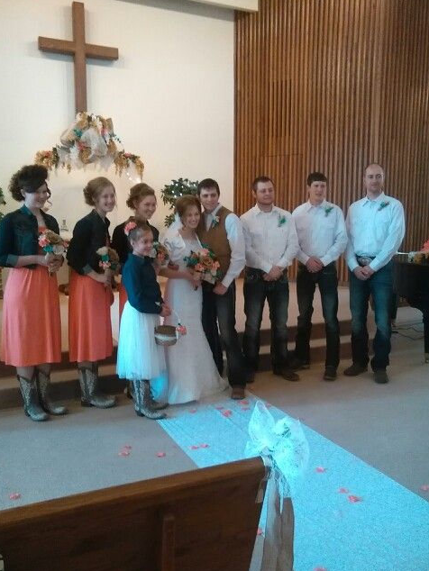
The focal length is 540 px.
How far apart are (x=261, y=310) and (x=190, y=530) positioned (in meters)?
3.04

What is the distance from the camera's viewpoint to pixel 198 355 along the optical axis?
3943 millimetres

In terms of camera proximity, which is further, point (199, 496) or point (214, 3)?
point (214, 3)

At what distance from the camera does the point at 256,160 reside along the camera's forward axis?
8.19 metres

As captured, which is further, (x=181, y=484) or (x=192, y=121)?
(x=192, y=121)

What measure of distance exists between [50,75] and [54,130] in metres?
0.68

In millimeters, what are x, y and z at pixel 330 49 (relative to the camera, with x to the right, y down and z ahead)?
(1537, -3128, 7204)

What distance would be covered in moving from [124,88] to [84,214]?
179 cm

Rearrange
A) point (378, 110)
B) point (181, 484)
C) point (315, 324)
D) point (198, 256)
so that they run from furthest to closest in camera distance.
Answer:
point (378, 110) → point (315, 324) → point (198, 256) → point (181, 484)

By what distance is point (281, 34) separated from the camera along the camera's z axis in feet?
25.1

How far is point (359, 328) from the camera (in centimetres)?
448

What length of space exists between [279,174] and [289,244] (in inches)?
158

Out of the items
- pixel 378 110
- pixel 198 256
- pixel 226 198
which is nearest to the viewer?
pixel 198 256

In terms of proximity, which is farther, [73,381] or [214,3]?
[214,3]

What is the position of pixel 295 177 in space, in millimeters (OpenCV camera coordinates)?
(1161, -1551, 7823)

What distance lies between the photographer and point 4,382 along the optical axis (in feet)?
12.9

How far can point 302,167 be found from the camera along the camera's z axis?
7741mm

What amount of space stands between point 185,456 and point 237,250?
1534 mm

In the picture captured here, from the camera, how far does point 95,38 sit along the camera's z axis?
23.2 ft

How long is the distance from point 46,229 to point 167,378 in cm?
134

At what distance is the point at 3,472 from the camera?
2892 mm

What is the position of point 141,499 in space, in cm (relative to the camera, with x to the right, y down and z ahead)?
(-16, 46, 116)

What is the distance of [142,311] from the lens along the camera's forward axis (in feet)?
11.4
